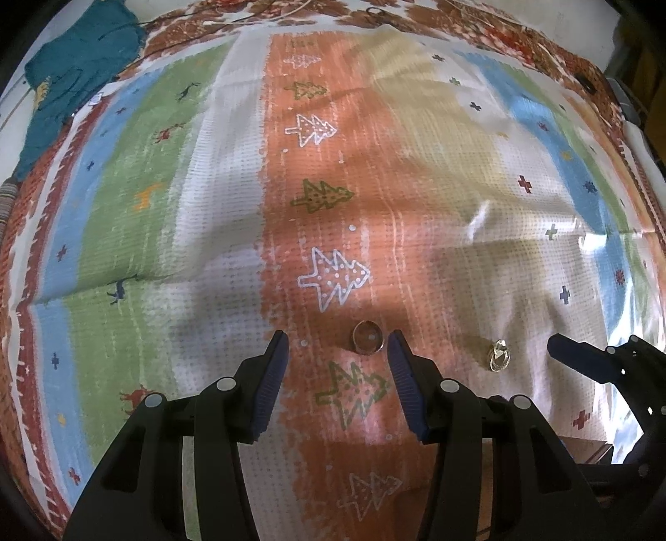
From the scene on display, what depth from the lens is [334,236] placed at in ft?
0.487

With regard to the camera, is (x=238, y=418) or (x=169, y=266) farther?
(x=169, y=266)

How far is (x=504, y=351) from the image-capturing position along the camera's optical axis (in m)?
0.140

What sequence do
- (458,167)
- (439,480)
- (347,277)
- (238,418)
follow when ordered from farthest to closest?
(458,167) > (347,277) > (238,418) > (439,480)

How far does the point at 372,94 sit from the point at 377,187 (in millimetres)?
122

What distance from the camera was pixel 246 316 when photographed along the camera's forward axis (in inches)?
5.36

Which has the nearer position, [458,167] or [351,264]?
[351,264]

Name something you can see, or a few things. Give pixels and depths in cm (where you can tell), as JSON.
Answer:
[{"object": "plain band ring", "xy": [367, 337]}, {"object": "patterned cloth", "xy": [207, 207], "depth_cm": 15.8}, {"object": "teal garment", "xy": [79, 70]}]

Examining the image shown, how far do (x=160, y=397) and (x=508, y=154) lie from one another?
30.6cm

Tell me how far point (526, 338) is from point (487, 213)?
96 mm

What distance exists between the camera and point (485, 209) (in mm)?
159

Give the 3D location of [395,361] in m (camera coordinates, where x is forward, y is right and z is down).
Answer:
(0.106, 0.026, 0.038)

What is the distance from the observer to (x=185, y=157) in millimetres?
171

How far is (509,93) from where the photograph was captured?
24.3 centimetres

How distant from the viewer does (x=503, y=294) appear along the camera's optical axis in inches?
5.98

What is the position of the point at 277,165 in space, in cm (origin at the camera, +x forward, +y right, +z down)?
(17.4, -4.5, -8.0)

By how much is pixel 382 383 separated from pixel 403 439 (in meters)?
0.039

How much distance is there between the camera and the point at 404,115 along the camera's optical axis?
19.7 cm
